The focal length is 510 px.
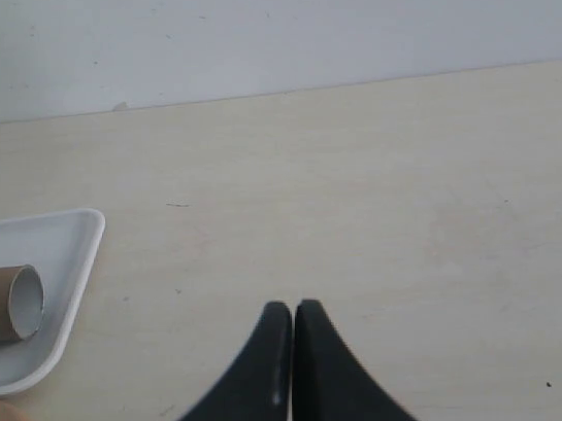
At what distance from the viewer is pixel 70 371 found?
0.339m

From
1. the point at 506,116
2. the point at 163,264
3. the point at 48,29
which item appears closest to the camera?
the point at 163,264

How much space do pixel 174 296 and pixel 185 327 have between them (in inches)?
1.31

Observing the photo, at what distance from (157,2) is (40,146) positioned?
221mm

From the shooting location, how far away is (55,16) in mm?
611

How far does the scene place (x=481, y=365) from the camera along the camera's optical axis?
11.81 inches

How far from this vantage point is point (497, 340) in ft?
1.027

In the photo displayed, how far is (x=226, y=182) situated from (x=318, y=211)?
108 mm

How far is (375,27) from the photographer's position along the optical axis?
2.024 ft

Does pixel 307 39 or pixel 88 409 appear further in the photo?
pixel 307 39

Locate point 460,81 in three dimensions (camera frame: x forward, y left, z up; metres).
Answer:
(0.623, -0.222, 0.160)

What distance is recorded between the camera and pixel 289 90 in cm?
66.5

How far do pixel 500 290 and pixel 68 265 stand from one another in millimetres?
332

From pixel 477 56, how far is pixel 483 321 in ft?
1.412

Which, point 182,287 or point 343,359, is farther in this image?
point 182,287

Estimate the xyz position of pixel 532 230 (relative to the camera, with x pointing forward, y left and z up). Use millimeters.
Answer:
(389, -194, -15)

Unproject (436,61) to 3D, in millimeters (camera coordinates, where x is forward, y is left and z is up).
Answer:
(643, -199, 191)

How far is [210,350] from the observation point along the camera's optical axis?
33.6 cm

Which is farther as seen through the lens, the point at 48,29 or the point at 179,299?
the point at 48,29

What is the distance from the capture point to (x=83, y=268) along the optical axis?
41.0 centimetres

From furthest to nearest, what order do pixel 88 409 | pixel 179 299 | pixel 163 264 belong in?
1. pixel 163 264
2. pixel 179 299
3. pixel 88 409

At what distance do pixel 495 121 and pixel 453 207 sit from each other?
16.3 centimetres

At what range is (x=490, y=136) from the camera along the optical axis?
1.672 ft
